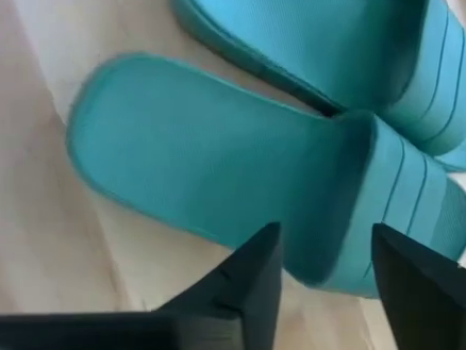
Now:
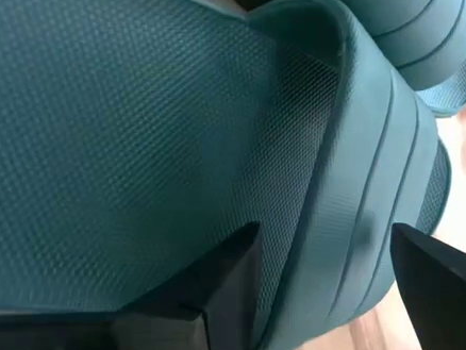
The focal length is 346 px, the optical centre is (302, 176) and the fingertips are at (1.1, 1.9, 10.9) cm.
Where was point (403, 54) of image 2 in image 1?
[421, 134]
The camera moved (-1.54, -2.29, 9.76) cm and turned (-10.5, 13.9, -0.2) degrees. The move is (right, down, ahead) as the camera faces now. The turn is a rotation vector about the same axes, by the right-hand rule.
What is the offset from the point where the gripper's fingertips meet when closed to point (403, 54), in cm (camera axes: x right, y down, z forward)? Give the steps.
Match in image 1: (421, 134)
Lens distortion: small
Corrected for the turn = (421, 134) rotated by (10.5, -13.9, 0.2) degrees = (336, 71)
Disparity in x = 336 − 403 = -67 px
Pixels from centre = 336 − 302 = 34 px
Depth = (focal length × move right − pixels from centre × move ahead) / disparity = (346 × (-1.54) − 34 × 9.76) / (-67) = (-532.84 − 331.84) / (-67) = -864.68 / (-67) = 12.9 cm
Right of the camera = (x − centre x) × depth / focal length = (403 − 302) × 12.9 / 346 = 3.8 cm
Down from the camera = (y − centre y) × depth / focal length = (54 − 176) × 12.9 / 346 = -4.5 cm
Offset = (right, down, depth) − fingertips = (3.8, -4.5, 12.9) − (1.1, 1.9, 10.9) = (2.7, -6.4, 2.0) cm
Would the fingertips close on that exact spot? no
